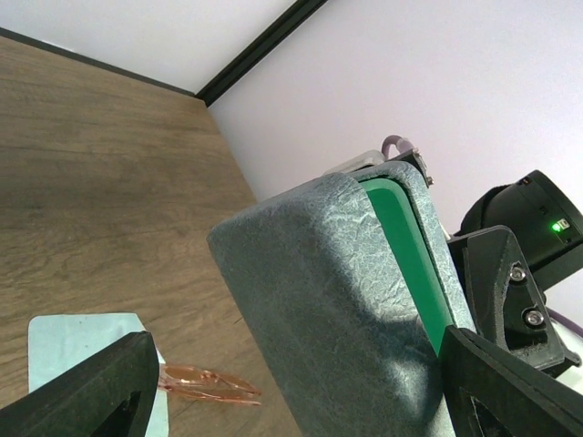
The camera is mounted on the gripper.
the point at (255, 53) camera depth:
30 inches
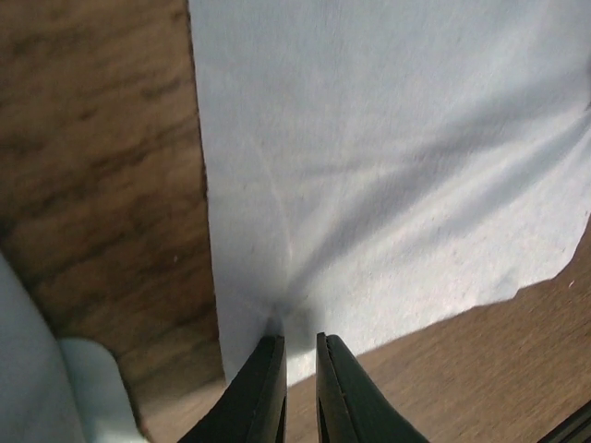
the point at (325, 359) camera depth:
3 inches
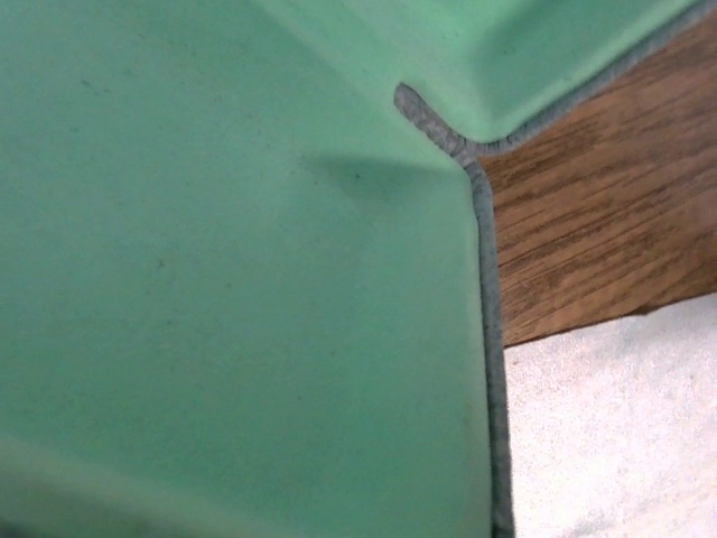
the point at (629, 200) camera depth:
4 inches
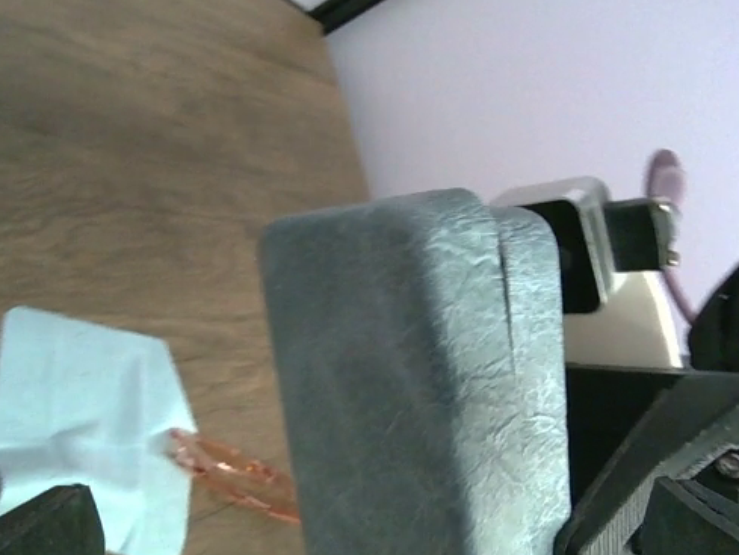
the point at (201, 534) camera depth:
15 inches
